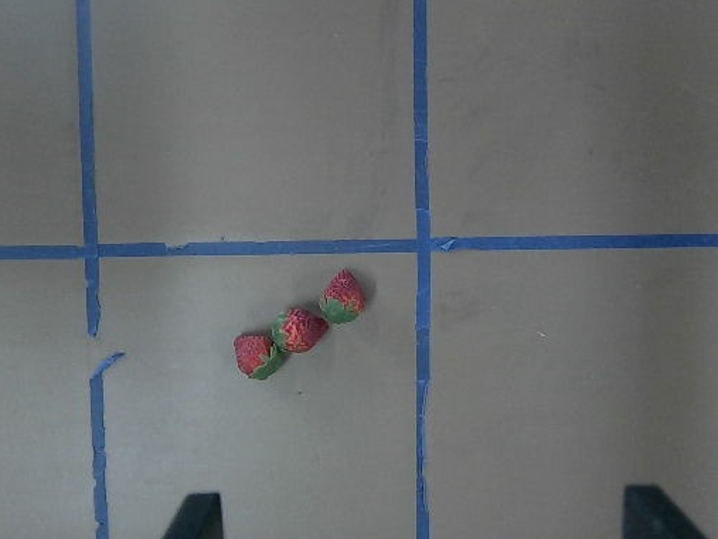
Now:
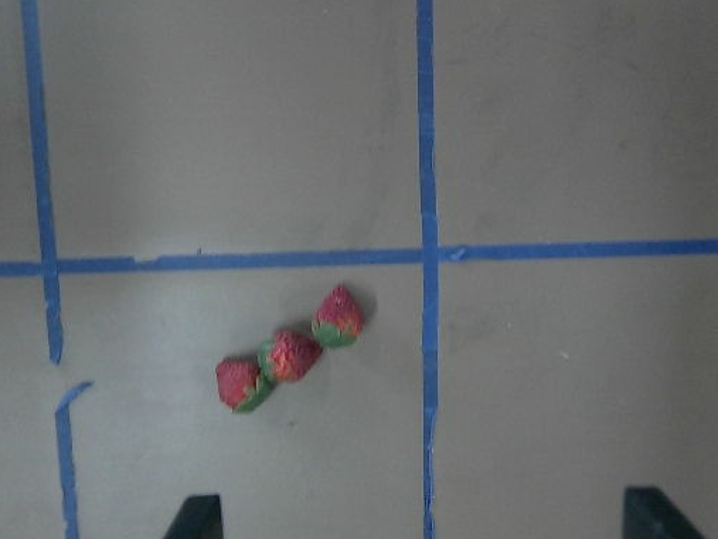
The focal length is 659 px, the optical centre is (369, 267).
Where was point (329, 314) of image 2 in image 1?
[335, 292]
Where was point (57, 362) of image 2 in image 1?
[94, 335]
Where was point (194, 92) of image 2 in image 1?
[223, 101]
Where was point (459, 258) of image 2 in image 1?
[449, 248]
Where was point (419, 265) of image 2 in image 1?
[414, 254]
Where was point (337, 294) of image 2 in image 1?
[342, 275]
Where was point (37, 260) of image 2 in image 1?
[80, 244]
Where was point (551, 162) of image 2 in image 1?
[528, 165]
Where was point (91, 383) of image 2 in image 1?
[123, 354]
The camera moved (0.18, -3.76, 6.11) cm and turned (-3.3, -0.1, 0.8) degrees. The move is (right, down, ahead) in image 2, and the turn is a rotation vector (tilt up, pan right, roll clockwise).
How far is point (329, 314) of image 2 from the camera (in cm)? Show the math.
Match in image 1: (335, 292)
Lens distortion: small
With the camera's turn undone = (335, 292) rotated by (3.3, 0.1, -0.8) degrees = (336, 254)
Shift in y = 254 - 314 = -60 px
Pixels from centre = 254 - 267 = -13 px
Depth = (focal length * move down - pixels from centre * move ahead) / shift = (659 * (-3.76) - (-13) * 6.11) / (-60) = (-2477.84 - (-79.43)) / (-60) = -2398.41 / (-60) = 40.0 cm
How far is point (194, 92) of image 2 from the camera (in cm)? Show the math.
Match in image 1: (223, 101)
Lens distortion: small
With the camera's turn undone = (223, 101) rotated by (3.3, 0.1, -0.8) degrees = (219, 62)
Shift in y = 62 - 92 = -30 px
Pixels from centre = 62 - 267 = -205 px
Depth = (focal length * move down - pixels from centre * move ahead) / shift = (659 * (-3.76) - (-205) * 6.11) / (-30) = (-2477.84 - (-1252.55)) / (-30) = -1225.29 / (-30) = 40.8 cm
